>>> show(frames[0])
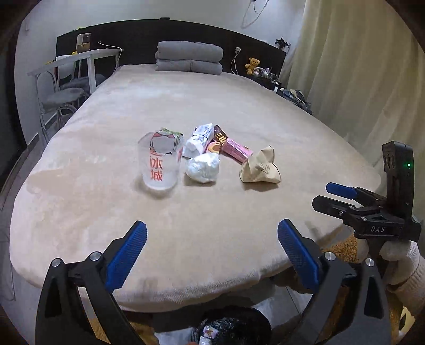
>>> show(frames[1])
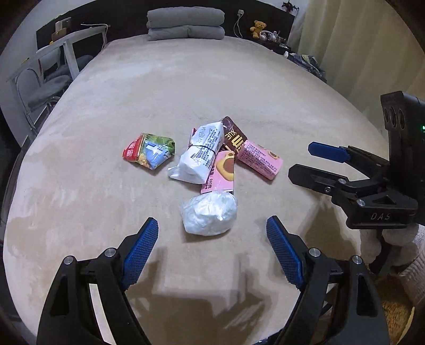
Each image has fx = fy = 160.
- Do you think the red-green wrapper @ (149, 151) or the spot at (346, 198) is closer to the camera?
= spot at (346, 198)
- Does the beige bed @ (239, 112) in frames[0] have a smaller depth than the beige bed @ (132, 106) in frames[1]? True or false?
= False.
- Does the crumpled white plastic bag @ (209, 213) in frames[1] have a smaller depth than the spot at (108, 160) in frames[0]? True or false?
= True.
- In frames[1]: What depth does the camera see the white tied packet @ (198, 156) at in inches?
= 7.2
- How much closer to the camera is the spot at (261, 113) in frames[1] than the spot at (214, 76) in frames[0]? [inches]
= 35.3
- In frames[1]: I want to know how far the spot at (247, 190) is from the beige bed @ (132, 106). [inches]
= 10.6
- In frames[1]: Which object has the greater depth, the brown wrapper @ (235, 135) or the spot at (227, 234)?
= brown wrapper @ (235, 135)
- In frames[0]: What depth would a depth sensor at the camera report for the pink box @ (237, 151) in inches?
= 13.6
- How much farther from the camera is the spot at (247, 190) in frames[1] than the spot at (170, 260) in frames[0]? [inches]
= 1.6
